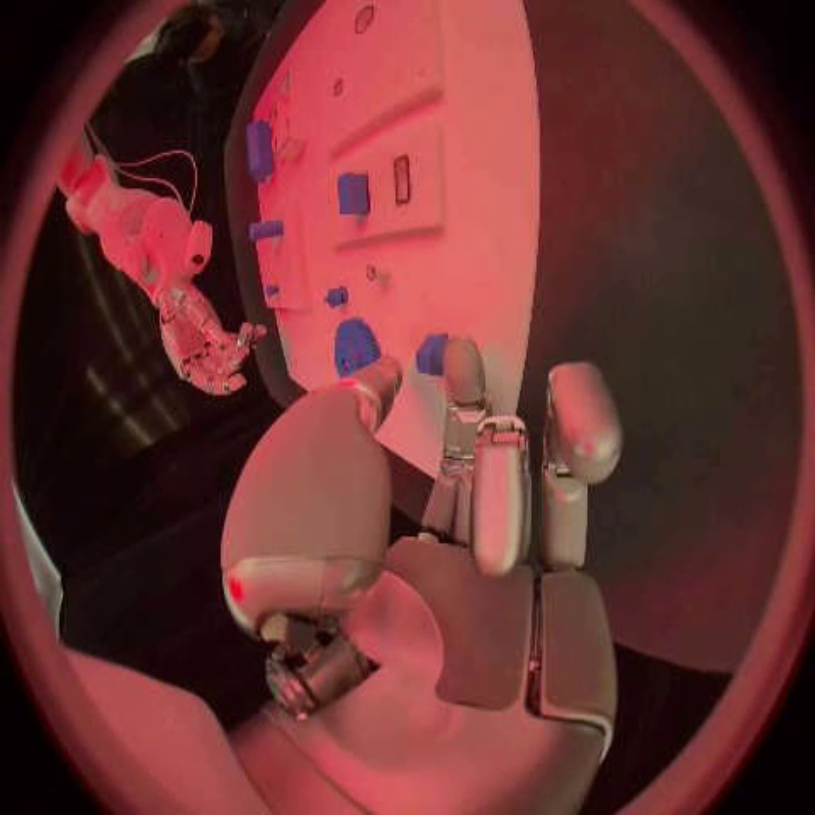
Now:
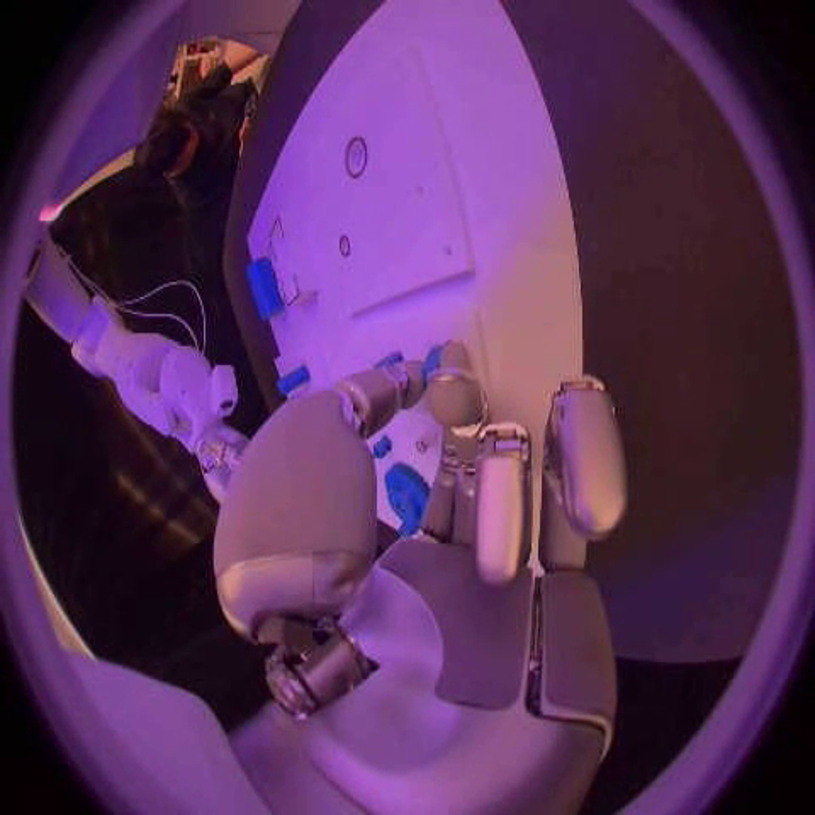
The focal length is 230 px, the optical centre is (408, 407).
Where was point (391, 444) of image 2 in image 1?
[346, 294]
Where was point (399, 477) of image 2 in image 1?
[348, 331]
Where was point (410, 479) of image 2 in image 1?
[357, 332]
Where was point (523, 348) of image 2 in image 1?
[483, 157]
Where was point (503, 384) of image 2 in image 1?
[460, 196]
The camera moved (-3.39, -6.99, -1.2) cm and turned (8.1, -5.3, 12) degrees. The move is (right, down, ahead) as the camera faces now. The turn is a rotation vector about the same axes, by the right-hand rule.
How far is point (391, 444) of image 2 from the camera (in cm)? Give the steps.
Same point in image 1: (346, 294)
Lens distortion: too large to triangulate
Estimated depth: about 21.9 cm
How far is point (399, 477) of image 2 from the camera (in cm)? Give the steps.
Same point in image 1: (348, 331)
Lens distortion: too large to triangulate
Estimated depth: about 21.8 cm
